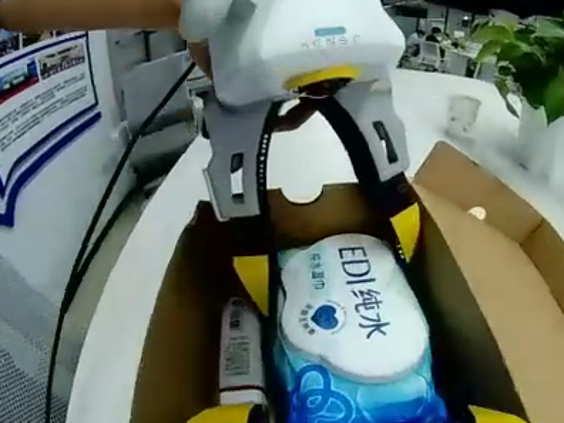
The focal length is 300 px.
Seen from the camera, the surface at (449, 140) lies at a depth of 0.49 metres.
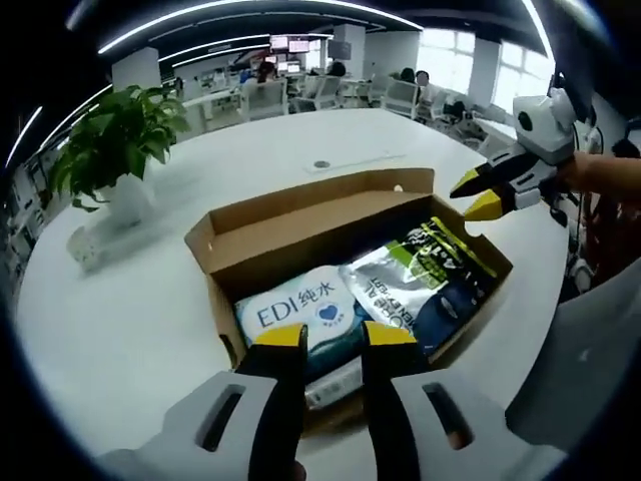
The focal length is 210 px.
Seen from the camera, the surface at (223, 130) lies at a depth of 0.78 metres.
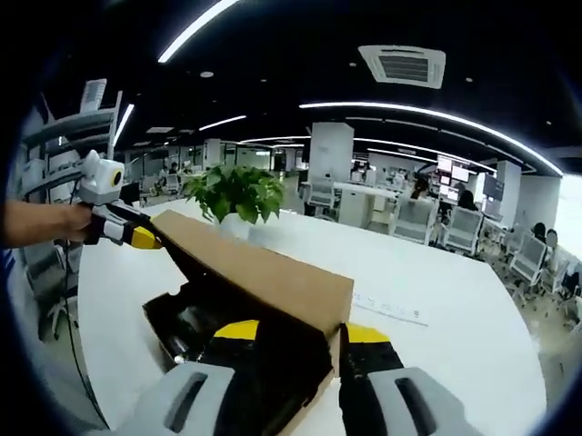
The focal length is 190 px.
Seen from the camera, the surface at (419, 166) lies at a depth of 5.21 metres.
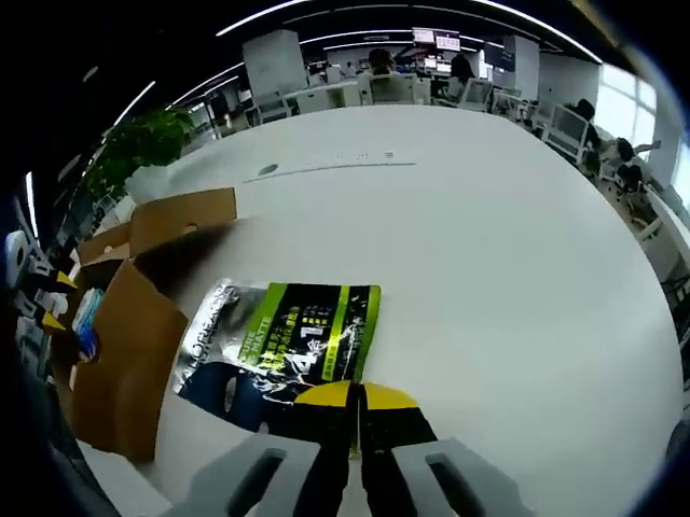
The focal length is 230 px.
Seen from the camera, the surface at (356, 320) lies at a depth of 0.15 metres.
